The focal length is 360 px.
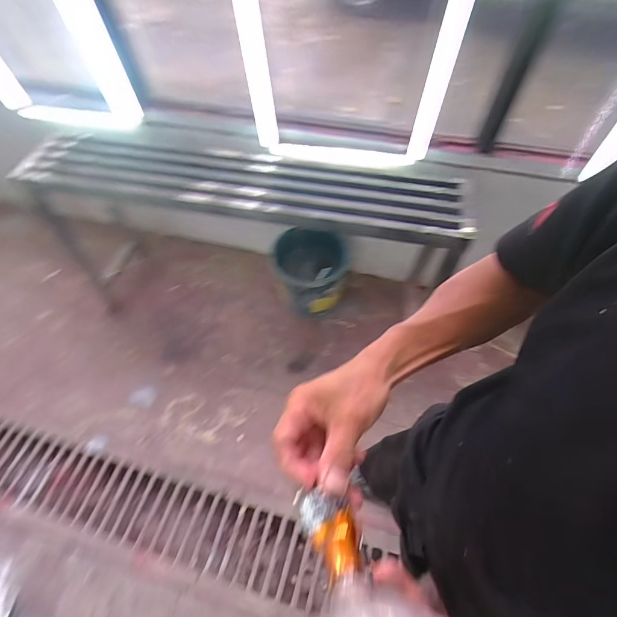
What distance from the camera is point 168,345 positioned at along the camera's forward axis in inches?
64.26

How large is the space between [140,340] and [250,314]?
1.701 feet

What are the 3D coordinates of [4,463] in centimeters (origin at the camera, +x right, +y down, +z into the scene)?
(-119.5, 60.8, 141.9)

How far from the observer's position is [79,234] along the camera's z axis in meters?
1.75

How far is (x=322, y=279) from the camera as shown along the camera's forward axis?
1434 millimetres

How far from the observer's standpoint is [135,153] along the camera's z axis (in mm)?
1327

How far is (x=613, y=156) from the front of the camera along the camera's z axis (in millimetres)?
988

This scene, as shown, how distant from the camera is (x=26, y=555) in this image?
120.1cm

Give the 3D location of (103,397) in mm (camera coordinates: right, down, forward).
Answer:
(-874, 379, 1537)

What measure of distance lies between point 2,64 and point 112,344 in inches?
47.31

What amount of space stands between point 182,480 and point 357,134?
4.526 feet

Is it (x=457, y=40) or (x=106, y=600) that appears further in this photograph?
(x=106, y=600)

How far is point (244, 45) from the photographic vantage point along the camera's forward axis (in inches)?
41.05

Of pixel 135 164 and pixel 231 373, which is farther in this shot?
pixel 231 373

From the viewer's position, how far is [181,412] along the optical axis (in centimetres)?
143.1

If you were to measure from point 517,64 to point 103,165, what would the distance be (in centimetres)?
129.9

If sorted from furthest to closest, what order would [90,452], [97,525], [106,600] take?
[90,452], [97,525], [106,600]

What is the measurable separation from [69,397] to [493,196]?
179.7 cm

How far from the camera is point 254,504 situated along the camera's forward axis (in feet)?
4.14

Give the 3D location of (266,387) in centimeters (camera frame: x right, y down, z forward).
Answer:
(-17.3, 32.4, 148.7)

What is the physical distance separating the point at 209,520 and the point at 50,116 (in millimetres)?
1809

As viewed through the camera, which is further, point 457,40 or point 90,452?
point 90,452

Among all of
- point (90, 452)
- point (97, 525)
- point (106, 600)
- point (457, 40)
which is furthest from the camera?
point (90, 452)
